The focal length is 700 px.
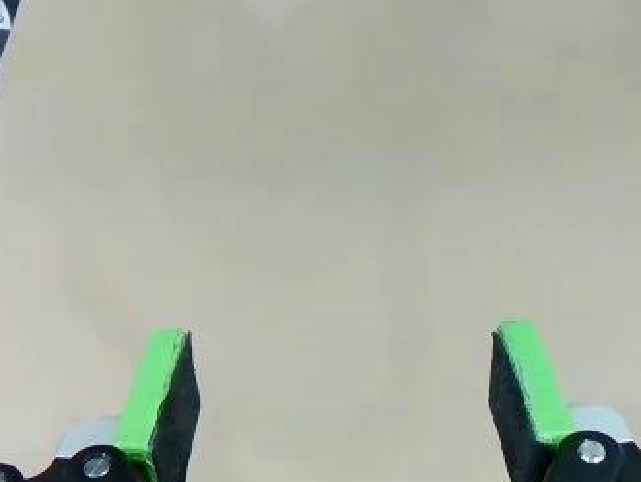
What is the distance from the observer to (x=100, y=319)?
405mm

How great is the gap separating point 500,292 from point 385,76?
0.16 m

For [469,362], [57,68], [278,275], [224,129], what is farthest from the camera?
[57,68]

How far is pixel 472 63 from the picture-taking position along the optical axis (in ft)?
1.48

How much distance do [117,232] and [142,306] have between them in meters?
0.05

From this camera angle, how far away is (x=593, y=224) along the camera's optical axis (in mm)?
404

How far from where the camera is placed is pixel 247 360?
390 mm

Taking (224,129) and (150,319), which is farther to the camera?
(224,129)

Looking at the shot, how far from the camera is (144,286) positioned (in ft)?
1.34

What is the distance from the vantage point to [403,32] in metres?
0.46

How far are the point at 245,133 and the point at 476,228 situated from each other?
0.16 meters

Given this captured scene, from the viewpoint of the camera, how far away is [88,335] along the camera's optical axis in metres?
0.40

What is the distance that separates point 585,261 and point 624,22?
0.617 ft

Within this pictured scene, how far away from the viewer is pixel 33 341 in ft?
1.32

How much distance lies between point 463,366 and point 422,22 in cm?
23.6

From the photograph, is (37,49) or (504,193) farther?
(37,49)

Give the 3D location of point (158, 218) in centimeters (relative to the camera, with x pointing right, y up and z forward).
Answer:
(-10.0, 1.3, 42.6)

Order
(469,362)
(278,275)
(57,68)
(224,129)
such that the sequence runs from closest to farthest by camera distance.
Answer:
(469,362), (278,275), (224,129), (57,68)

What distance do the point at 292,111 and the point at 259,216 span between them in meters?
0.07

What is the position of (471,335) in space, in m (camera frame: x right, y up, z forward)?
(0.083, -0.053, 0.387)

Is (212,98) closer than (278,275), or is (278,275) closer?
(278,275)

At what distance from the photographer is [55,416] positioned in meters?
0.39

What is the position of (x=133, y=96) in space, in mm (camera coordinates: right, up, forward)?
(-128, 96, 461)
